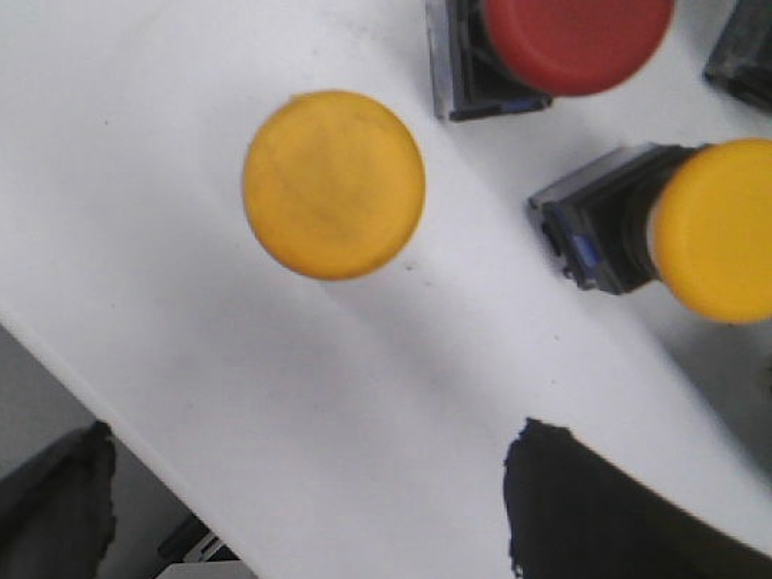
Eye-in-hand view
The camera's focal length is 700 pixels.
the red button left-right relation to gripper:
Right.
Camera frame vertical offset sign from the gripper's centerline for the red button:
Up.
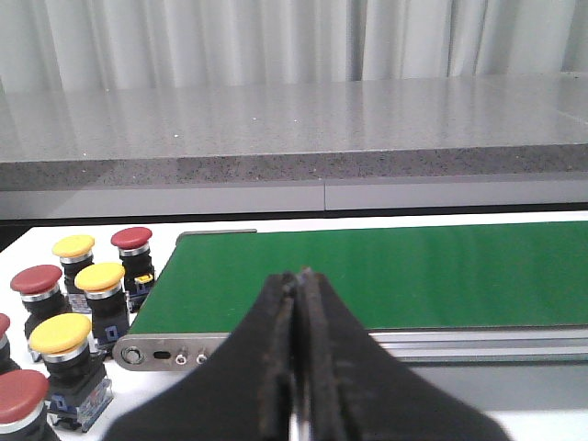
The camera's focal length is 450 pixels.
the green conveyor belt left-right relation to gripper:
Right.
Camera frame vertical offset sign from the gripper's centerline for the red button at (23,388):
Down.
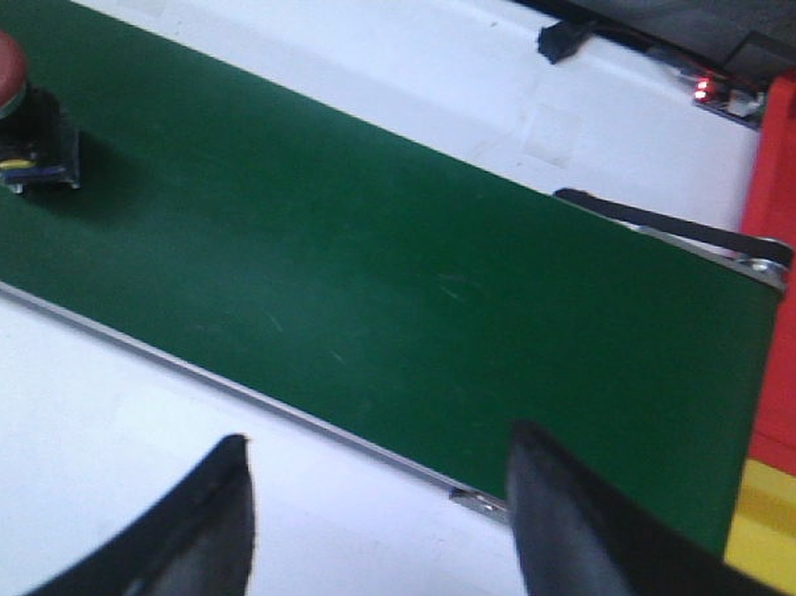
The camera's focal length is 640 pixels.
the green conveyor belt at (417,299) left-right relation to gripper:
Right.
